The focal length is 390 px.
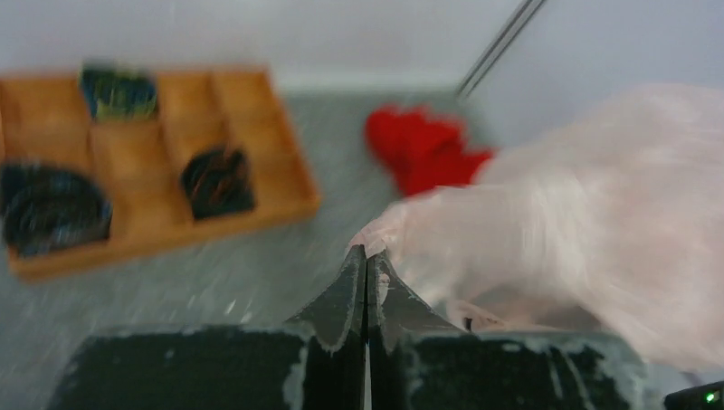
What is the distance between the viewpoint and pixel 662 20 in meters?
0.574

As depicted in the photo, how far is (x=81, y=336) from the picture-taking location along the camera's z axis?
42.6 centimetres

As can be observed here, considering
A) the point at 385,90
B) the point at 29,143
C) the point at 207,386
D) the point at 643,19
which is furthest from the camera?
the point at 385,90

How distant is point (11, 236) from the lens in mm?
397

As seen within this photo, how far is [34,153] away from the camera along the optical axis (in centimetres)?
48.0

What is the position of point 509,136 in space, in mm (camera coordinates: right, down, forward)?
(323, -151, 849)

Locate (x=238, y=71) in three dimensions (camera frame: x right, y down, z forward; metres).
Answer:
(-0.198, -0.213, 0.630)

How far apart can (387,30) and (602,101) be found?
39.8 cm

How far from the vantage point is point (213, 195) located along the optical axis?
510 millimetres

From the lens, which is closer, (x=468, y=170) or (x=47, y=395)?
(x=47, y=395)

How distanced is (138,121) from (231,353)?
0.581 meters

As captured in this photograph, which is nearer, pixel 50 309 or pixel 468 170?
pixel 50 309

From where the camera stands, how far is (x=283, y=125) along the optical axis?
1.992 ft

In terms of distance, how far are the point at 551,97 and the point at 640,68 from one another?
0.159m

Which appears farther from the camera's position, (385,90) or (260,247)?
(385,90)

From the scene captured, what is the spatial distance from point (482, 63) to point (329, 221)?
0.537 m

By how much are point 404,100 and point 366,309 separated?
2.502ft

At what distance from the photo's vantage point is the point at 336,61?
71.6 centimetres

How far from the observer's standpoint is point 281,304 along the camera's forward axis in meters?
0.518

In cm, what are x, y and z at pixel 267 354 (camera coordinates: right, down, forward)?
(-0.8, 1.2, 3.2)

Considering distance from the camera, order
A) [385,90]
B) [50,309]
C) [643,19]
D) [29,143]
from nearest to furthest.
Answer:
1. [50,309]
2. [29,143]
3. [643,19]
4. [385,90]

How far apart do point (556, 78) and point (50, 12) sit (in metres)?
0.791

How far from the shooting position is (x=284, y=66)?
26.91 inches
